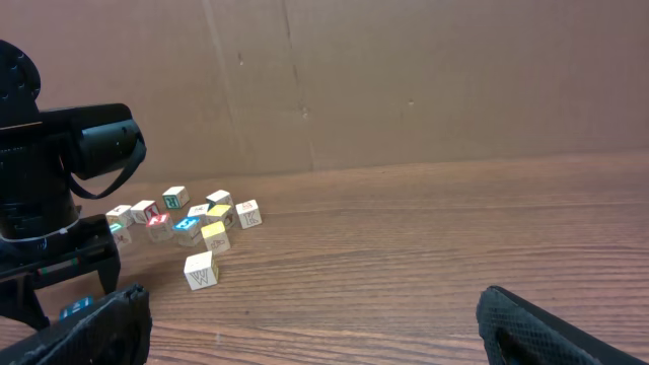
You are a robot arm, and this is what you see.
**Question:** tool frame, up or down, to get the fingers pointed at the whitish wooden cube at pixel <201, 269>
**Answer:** Go down.

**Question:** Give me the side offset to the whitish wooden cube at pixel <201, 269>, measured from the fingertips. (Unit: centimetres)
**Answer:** Approximately 14.1 centimetres left.

